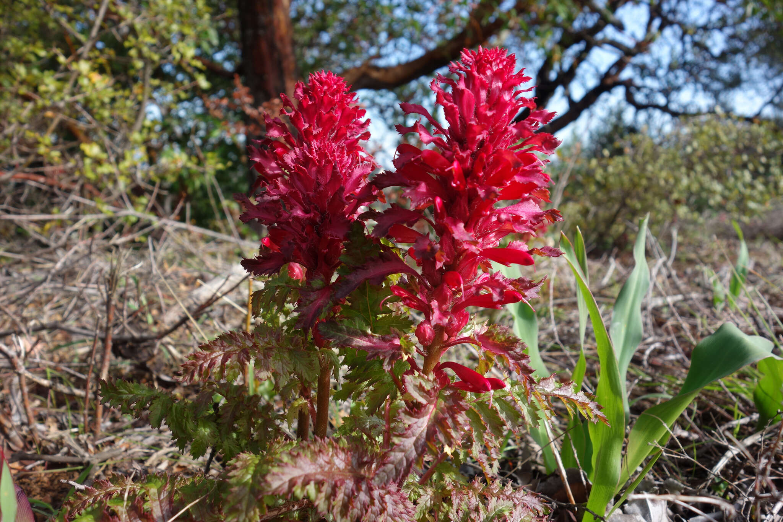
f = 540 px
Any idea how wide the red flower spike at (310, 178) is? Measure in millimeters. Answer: roughly 49 millimeters
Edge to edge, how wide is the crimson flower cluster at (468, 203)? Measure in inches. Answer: roughly 2.7 inches
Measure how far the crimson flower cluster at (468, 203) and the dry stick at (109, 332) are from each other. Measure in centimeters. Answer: roughly 22.2 centimeters
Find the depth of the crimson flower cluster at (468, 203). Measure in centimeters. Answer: roughly 19.9 centimeters
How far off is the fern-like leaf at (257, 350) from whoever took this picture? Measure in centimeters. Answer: roughly 20.5 centimeters
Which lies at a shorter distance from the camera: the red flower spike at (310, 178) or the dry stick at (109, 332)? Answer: the red flower spike
